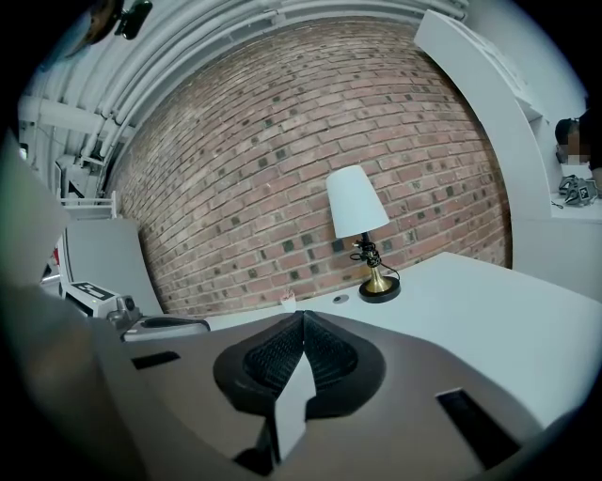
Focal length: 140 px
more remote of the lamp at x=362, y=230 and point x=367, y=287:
point x=367, y=287
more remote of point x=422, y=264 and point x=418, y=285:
point x=422, y=264
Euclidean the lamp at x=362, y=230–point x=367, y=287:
20.3 cm
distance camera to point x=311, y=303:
51.1 cm
